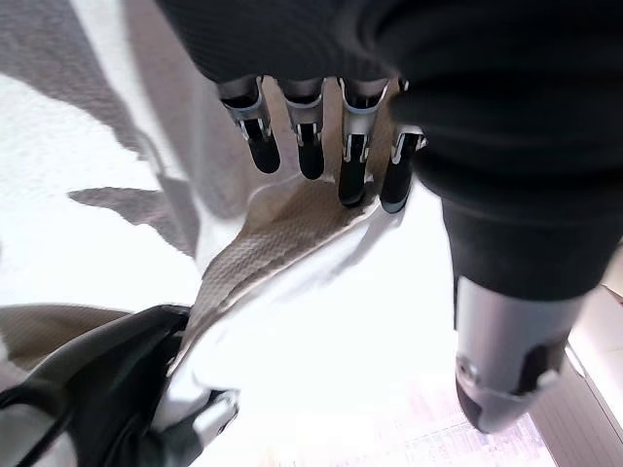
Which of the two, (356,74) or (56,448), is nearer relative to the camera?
(356,74)

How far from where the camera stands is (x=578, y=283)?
6.8cm

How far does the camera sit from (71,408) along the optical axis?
5.20 inches

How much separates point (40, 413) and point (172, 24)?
15.2 centimetres

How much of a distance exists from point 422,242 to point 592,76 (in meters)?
0.102

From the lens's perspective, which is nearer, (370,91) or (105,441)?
(370,91)

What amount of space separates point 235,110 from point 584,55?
0.360 ft

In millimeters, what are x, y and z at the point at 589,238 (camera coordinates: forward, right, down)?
(61, 54, -2)

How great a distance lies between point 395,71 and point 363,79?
0.010 meters

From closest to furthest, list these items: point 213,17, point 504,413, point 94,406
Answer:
point 213,17 < point 504,413 < point 94,406

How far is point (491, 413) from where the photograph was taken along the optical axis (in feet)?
0.333

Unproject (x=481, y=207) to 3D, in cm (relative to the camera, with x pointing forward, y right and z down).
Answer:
(6.4, 3.4, -0.9)

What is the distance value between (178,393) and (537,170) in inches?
7.85

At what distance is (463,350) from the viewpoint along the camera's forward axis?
9.5cm

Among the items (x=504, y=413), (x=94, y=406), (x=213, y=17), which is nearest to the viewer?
(x=213, y=17)

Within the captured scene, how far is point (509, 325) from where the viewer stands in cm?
7.9

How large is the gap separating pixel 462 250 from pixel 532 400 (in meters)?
0.059

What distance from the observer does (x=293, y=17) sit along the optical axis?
0.063 m

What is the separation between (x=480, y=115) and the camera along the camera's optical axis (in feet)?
0.185

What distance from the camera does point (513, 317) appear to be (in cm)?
7.7

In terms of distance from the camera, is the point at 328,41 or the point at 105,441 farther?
the point at 105,441

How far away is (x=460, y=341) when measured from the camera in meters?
0.096

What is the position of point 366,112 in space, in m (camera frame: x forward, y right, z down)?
(0.115, 0.018, -0.052)
